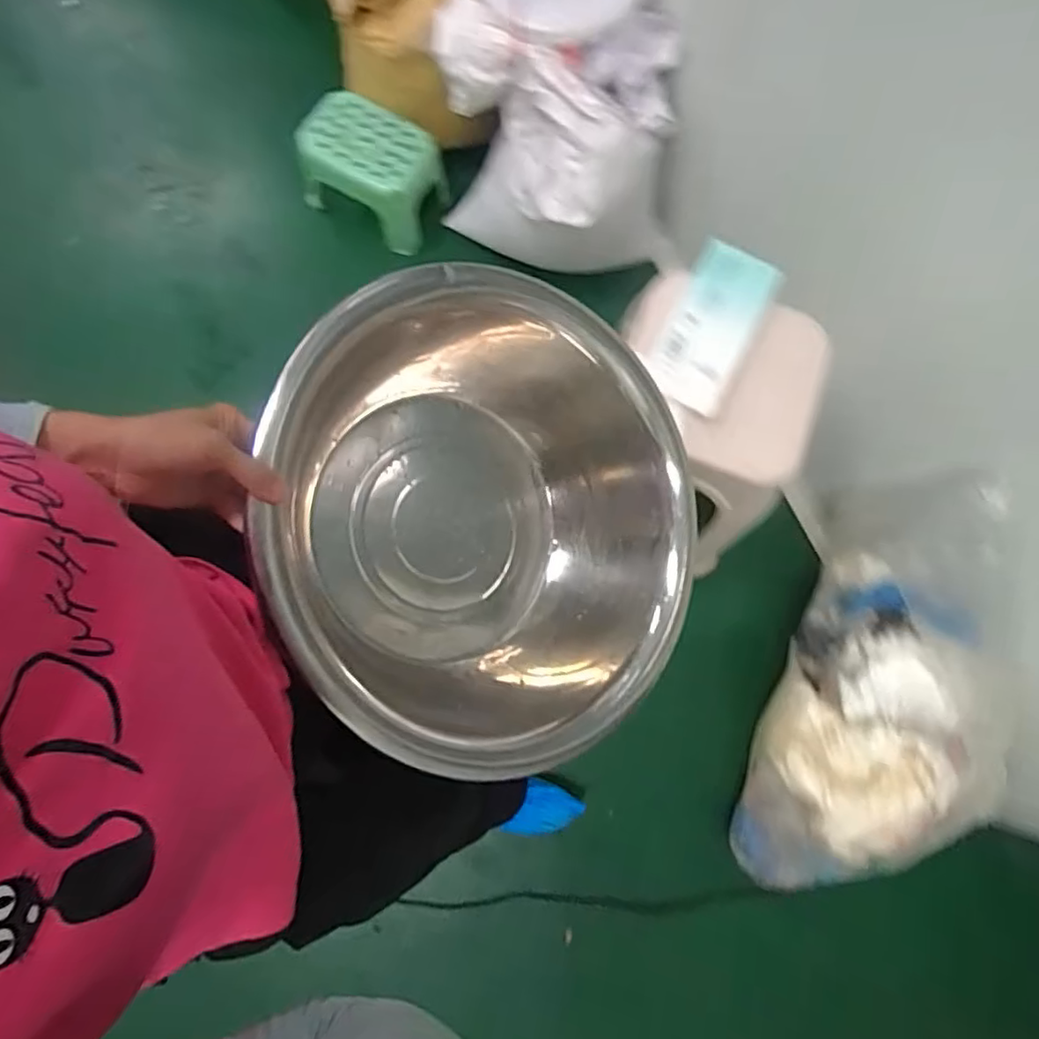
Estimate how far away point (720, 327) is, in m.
0.930
